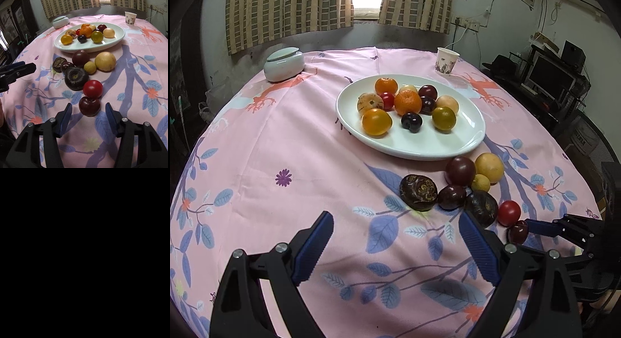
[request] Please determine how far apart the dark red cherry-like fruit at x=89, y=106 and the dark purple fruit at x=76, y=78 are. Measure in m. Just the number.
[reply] 0.057
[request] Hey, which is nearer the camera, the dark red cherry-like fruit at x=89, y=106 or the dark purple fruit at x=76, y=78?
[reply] dark red cherry-like fruit
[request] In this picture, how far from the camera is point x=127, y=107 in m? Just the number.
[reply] 0.113
